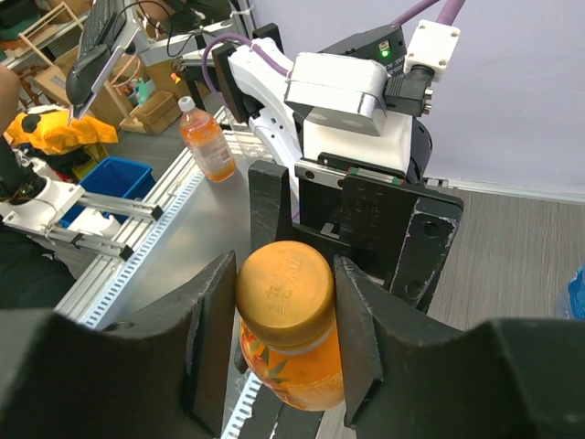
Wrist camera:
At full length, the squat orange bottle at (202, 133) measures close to 20.2 centimeters.
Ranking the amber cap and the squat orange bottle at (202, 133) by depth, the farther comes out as the squat orange bottle.
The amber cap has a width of 3.5 centimeters.
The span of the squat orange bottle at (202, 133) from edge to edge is 8.3 centimeters.
